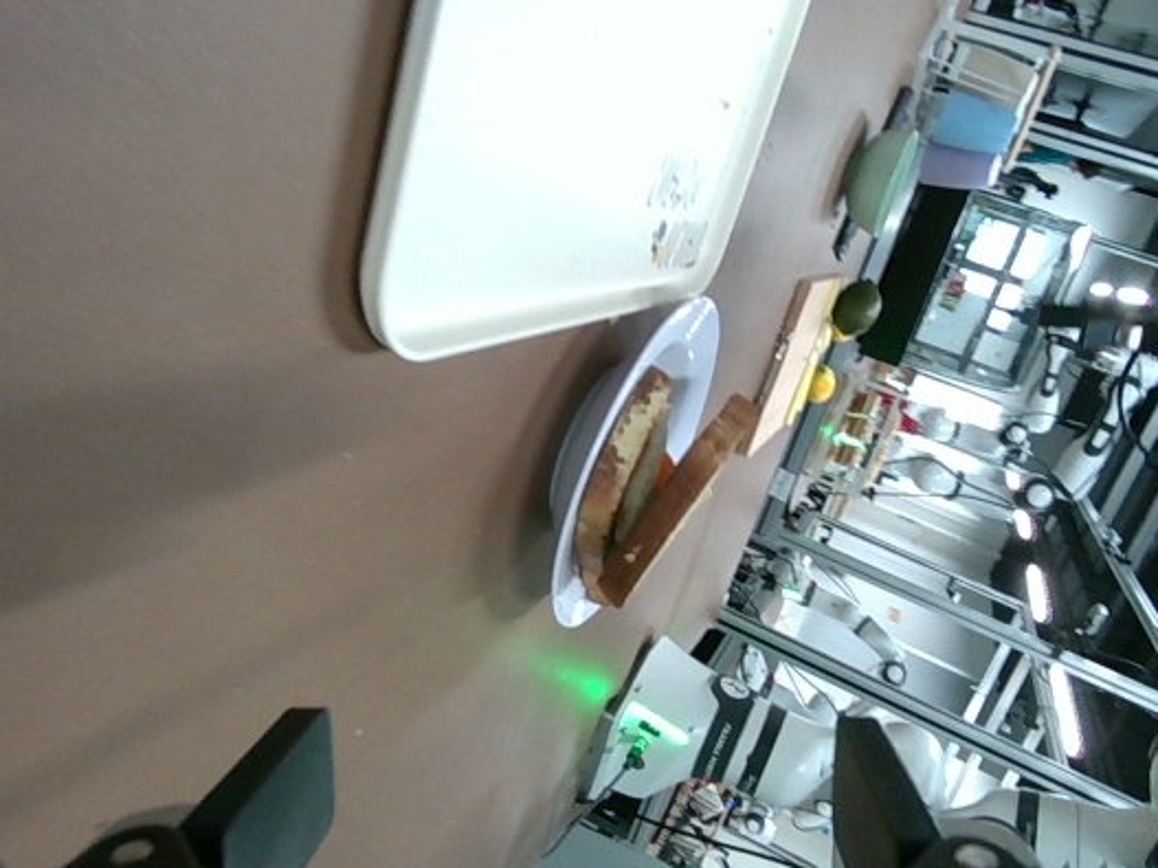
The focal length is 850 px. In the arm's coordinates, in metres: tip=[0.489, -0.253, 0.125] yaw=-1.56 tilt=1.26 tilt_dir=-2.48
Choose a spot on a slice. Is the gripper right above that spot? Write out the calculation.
Slice: at (673, 502)
Going straight down, the gripper lands at: (105, 502)
Offset right in the picture ~ 0.176 m
Offset up in the picture ~ -0.207 m
Picture right, in the arm's axes = (cos(yaw), sin(yaw)) = (cos(-1.56), sin(-1.56)) = (0.011, -1.000)
Picture up, in the arm's axes = (-sin(yaw), cos(yaw)) = (1.000, 0.011)
Move = offset right * picture right + offset up * picture up = 0.176 * (0.011, -1.000) + (-0.207) * (1.000, 0.011) = (-0.205, -0.178) m
Goal = tip + move = (0.489, -0.253) + (-0.205, -0.178) = (0.284, -0.431) m
Distance to move = sqrt((-0.205)**2 + (-0.178)**2) = 0.271 m
Lined up (within 0.02 m)? 0.271 >= 0.02, so no
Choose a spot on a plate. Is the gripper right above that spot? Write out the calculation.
Plate: at (684, 343)
Going straight down, the gripper lands at: (105, 502)
Offset right in the picture ~ 0.291 m
Offset up in the picture ~ -0.223 m (measured parallel to the ground, though from here the point appears above the landing spot)
Picture right, in the arm's axes = (cos(yaw), sin(yaw)) = (cos(-1.56), sin(-1.56)) = (0.011, -1.000)
Picture up, in the arm's axes = (-sin(yaw), cos(yaw)) = (1.000, 0.011)
Move = offset right * picture right + offset up * picture up = 0.291 * (0.011, -1.000) + (-0.223) * (1.000, 0.011) = (-0.220, -0.293) m
Goal = tip + move = (0.489, -0.253) + (-0.220, -0.293) = (0.269, -0.546) m
Distance to move = sqrt((-0.220)**2 + (-0.293)**2) = 0.366 m
Lined up (within 0.02 m)? 0.366 >= 0.02, so no
